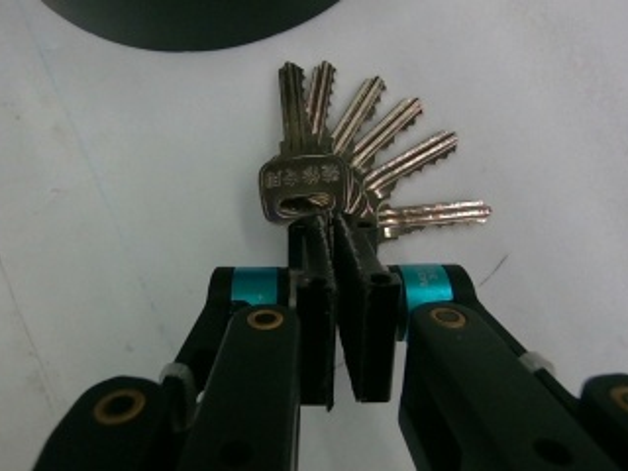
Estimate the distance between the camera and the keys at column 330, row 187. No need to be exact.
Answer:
Depth: 107 mm.
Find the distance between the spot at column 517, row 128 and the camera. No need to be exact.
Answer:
The spot at column 517, row 128 sits about 126 mm away.
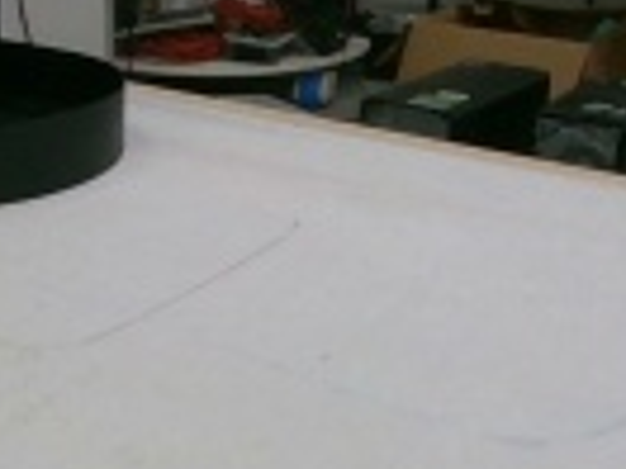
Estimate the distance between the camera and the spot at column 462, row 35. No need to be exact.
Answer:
Depth: 2646 mm.
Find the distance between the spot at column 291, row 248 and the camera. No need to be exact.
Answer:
The spot at column 291, row 248 sits about 351 mm away.
